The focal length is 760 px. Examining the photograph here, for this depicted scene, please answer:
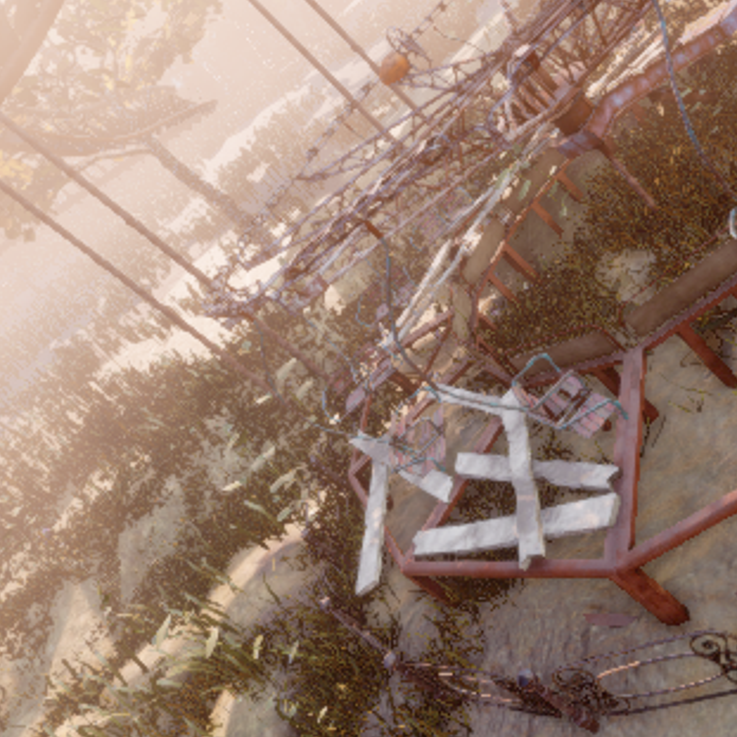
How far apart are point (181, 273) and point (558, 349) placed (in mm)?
32083

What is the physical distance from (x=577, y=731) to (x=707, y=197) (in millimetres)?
6603

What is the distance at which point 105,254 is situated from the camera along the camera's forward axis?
5543cm

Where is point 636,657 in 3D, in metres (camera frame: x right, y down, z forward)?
(2.36, 2.50, 6.41)

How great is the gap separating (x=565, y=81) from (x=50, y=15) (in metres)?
12.3

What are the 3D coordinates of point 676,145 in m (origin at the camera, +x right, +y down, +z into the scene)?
(4.88, -3.51, 11.26)

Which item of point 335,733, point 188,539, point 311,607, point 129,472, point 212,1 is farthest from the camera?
point 212,1

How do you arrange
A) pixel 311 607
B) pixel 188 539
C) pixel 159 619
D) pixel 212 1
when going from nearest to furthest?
pixel 311 607 < pixel 159 619 < pixel 188 539 < pixel 212 1

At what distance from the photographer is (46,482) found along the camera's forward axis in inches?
1166

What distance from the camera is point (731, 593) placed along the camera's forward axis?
20.1 feet

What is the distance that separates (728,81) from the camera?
11505 millimetres

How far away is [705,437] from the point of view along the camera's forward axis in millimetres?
7926

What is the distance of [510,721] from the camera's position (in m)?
7.16

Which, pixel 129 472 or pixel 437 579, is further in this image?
pixel 129 472

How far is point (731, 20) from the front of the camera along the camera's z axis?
1165 cm

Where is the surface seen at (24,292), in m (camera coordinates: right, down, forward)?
(-28.55, -6.64, 68.95)

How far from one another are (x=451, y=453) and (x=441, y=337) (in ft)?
13.9

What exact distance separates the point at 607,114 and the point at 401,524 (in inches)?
253

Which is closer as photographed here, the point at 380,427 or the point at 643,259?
the point at 643,259

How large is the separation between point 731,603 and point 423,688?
11.9 ft

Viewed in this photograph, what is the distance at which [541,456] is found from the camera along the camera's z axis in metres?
10.2

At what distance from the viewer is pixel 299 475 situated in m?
15.6

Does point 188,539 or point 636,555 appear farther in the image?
point 188,539
